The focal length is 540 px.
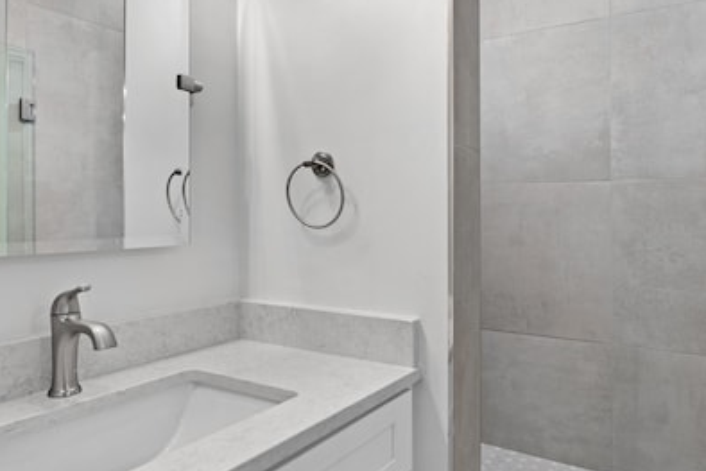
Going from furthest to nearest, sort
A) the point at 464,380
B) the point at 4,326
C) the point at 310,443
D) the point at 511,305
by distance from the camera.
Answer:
the point at 511,305 > the point at 464,380 > the point at 4,326 > the point at 310,443

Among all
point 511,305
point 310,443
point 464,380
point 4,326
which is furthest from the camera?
point 511,305

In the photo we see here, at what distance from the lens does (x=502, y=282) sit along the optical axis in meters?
2.50

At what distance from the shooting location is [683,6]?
2022 mm

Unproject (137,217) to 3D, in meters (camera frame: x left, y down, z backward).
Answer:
(0.50, -0.04, -1.30)

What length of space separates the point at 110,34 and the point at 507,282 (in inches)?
74.7

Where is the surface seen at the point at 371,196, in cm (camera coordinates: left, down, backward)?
(-5, -9, -129)

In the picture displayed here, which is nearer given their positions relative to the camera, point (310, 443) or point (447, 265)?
point (310, 443)

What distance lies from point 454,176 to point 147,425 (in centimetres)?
83

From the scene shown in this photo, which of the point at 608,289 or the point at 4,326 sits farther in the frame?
the point at 608,289

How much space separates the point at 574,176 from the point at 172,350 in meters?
1.77

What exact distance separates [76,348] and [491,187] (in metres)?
1.91

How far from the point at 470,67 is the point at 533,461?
6.21 feet

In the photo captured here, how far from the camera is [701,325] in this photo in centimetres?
203

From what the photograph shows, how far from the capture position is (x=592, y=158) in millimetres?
2245

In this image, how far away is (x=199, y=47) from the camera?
1.43 meters

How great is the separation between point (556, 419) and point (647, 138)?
127 cm

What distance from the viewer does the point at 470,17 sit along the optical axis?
1.30 metres

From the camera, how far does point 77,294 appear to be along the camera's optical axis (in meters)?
1.12

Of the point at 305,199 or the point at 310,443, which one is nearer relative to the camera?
the point at 310,443

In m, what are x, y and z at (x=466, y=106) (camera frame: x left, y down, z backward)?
(-0.27, -0.31, -1.28)

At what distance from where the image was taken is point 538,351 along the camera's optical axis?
2414 mm

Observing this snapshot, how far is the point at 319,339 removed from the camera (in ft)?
4.42
